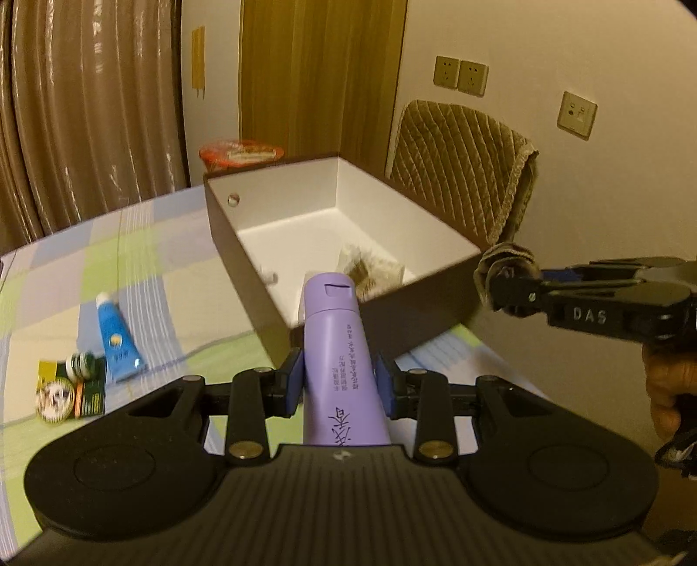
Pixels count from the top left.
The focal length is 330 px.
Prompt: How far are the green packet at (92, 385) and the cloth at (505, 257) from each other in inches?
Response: ~16.6 inches

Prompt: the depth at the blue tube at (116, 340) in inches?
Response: ~12.2 inches

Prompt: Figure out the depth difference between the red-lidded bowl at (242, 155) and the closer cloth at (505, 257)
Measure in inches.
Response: ~14.2 inches

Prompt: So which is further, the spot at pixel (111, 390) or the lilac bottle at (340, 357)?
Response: The spot at pixel (111, 390)

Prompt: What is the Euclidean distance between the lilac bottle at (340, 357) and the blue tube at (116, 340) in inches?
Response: ~12.6 inches

